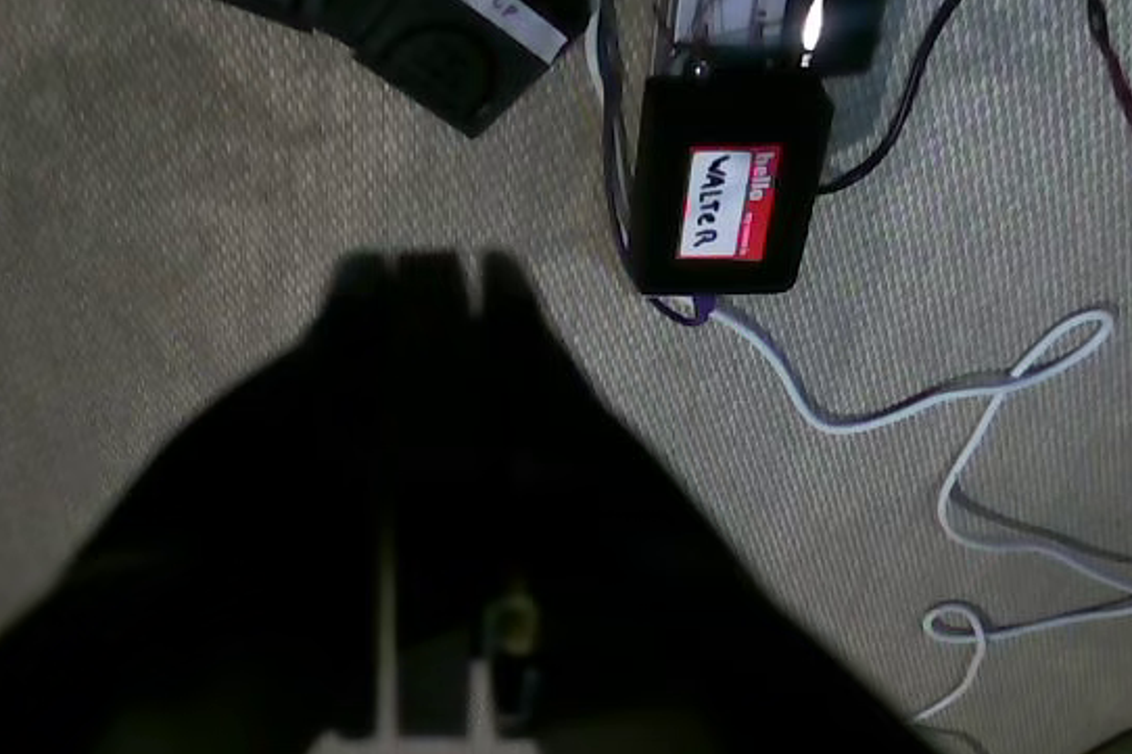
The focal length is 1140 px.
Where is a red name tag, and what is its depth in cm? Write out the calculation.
Position in the image: (729, 201)
Edge pixels: (721, 259), (736, 147)
Size in pixels = sqrt((736 - 721)**2 + (259 - 147)**2) = 113 px
Real size ~ 6.9 cm
Distance = focal length * real size / size in pixels = 1140 * 6.9 / 113 = 69.6 cm
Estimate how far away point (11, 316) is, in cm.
80.0
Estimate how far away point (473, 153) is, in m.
0.73
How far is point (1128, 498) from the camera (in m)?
0.99
